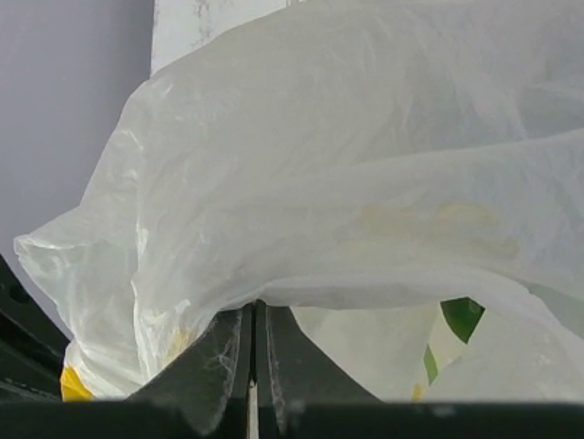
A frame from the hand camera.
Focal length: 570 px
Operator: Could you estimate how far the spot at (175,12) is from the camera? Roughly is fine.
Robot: 25 inches
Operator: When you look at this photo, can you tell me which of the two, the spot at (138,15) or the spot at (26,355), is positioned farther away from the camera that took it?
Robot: the spot at (138,15)
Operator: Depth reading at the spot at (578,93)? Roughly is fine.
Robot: 10 inches
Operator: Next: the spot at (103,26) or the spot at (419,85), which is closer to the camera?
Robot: the spot at (419,85)
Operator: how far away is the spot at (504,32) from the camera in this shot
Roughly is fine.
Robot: 10 inches
